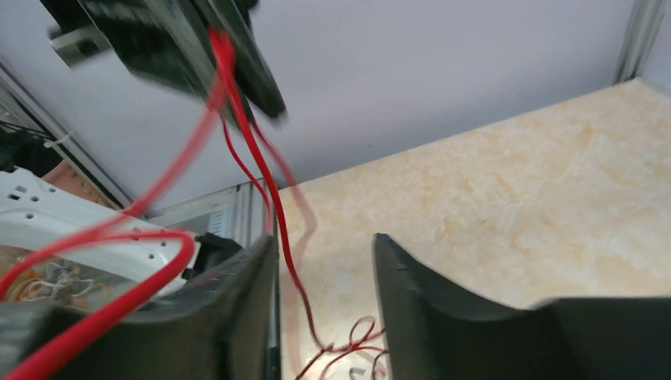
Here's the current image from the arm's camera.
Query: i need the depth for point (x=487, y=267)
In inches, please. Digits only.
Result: 17.6
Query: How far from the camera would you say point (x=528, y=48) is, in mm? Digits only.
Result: 609
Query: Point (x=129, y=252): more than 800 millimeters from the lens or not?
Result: no
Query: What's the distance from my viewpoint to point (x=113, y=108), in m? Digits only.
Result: 0.574
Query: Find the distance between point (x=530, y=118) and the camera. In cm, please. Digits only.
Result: 62.4
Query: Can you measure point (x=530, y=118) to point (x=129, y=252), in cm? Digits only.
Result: 66.4
